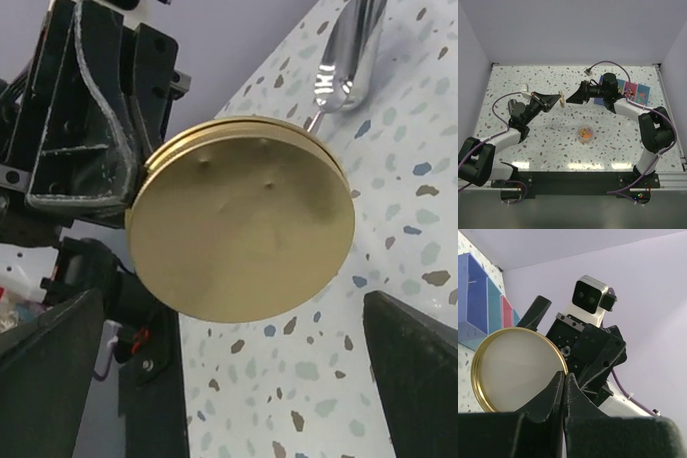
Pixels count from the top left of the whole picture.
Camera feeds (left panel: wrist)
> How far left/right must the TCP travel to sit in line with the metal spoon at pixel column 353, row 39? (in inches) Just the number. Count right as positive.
+4.3
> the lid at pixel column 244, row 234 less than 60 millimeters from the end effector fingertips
Yep
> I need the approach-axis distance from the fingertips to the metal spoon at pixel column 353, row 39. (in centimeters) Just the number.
32.9
